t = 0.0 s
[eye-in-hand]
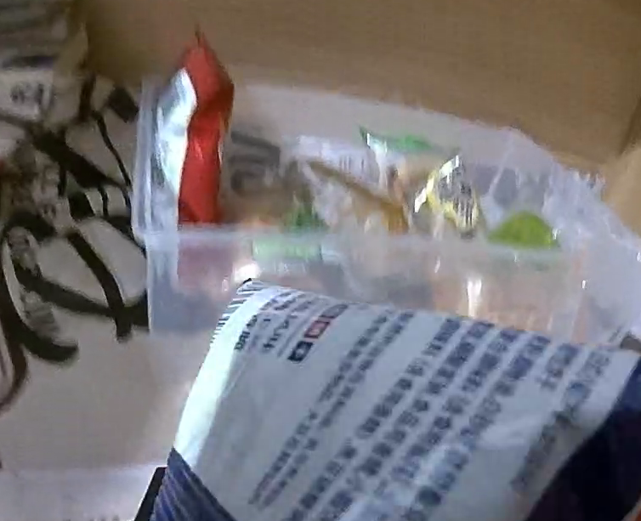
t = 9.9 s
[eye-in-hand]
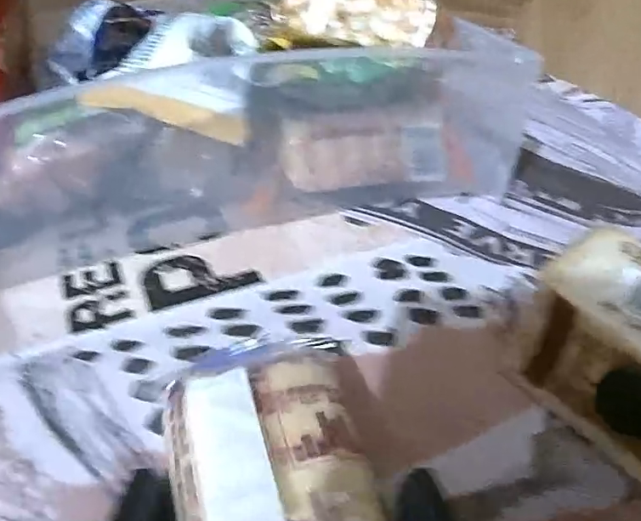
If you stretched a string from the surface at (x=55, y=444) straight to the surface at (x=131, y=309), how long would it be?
Roughly 0.058 meters
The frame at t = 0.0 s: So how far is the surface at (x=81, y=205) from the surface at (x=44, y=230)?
Roughly 0.031 meters
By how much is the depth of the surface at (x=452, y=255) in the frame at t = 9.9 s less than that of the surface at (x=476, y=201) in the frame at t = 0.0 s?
0.068 meters
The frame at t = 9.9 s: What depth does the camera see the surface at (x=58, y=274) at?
Roughly 0.185 meters
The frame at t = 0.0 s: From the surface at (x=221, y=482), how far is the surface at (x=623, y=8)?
Roughly 0.524 meters
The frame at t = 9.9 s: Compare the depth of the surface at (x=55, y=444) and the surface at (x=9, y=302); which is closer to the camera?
The surface at (x=55, y=444)
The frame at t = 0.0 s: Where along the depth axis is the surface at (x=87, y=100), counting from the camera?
Roughly 0.251 meters
